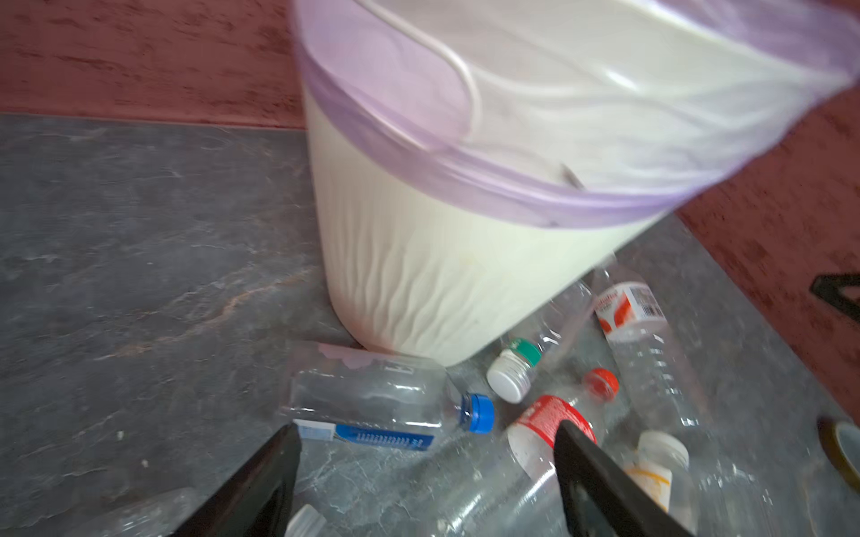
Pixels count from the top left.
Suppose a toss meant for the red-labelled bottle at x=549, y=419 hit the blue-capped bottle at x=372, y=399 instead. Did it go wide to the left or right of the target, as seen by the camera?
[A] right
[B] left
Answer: [B] left
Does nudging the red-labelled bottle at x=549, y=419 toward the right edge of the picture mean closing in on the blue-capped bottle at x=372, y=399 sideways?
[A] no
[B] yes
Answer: [A] no
